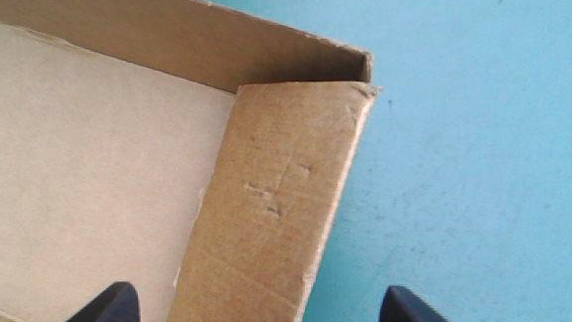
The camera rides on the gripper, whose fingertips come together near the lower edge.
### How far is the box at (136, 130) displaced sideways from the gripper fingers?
Just about 7.6 cm left.

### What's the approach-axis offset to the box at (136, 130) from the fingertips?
Close to 20.1 cm.

